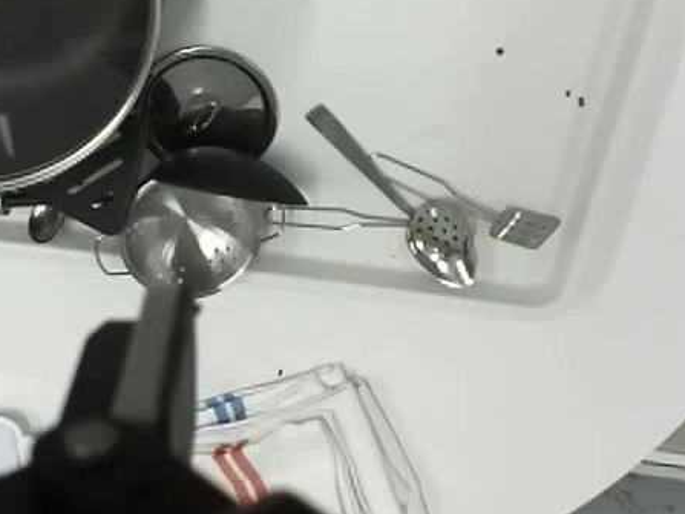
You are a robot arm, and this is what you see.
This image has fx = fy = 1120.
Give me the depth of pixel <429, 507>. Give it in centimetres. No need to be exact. 92
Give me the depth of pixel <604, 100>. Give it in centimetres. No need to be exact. 76
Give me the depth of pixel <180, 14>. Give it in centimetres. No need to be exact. 72
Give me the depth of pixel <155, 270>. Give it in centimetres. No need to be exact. 74
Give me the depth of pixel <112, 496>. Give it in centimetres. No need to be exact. 11
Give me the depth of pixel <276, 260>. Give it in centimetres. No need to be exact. 81
